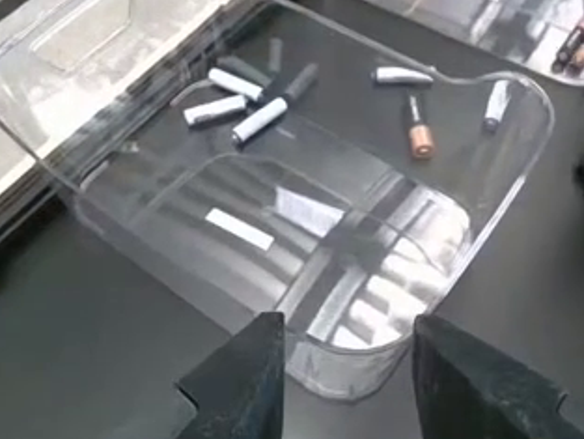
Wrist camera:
In this picture, how far from the camera is pixel x=96, y=197? In m, please. Round it. Just the number.
Answer:
0.39
am i right that pixel x=0, y=184 is further from camera than pixel x=570, y=337
Write 1 for yes and 0 for no.
Answer:
1
What depth does the camera see pixel x=566, y=400 at? In m, please. Round it. Just the number.
Answer:
0.07
Could you estimate how far pixel x=530, y=271 is from the camera? In m, please. Round it. Just the number.
Answer:
0.35
